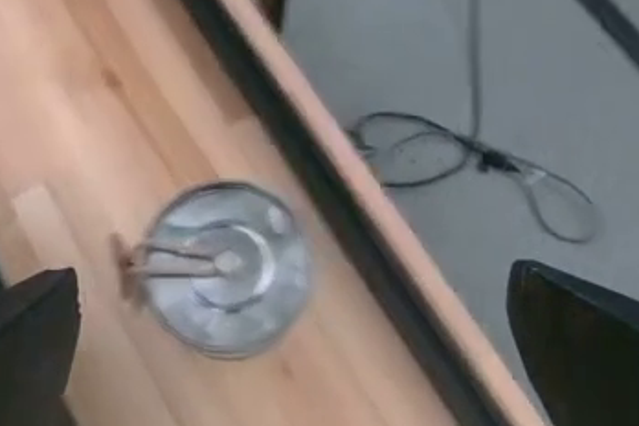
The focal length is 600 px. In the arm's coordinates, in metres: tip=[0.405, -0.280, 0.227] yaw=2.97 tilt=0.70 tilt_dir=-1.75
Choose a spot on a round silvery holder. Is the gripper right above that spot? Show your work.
Round silvery holder: pixel (230, 303)
Going straight down, the gripper lands at: (263, 351)
Error right in the picture ≈ -0.015 m
Error up in the picture ≈ 0.020 m
Picture right, in the arm's axes = (cos(yaw), sin(yaw)) = (cos(2.97), sin(2.97)) = (-0.985, 0.171)
Picture up, in the arm's axes = (-sin(yaw), cos(yaw)) = (-0.171, -0.985)
Move = error right × picture right + error up × picture up = -0.015 × (-0.985, 0.171) + 0.020 × (-0.171, -0.985) = (0.011, -0.022) m
New position = tip + move = (0.405, -0.280) + (0.011, -0.022) = (0.416, -0.302) m
Length of the move = √(0.011² + (-0.022)²) = 0.025 m
Lined up (within 0.02 m)? 0.025 ≥ 0.02, so no
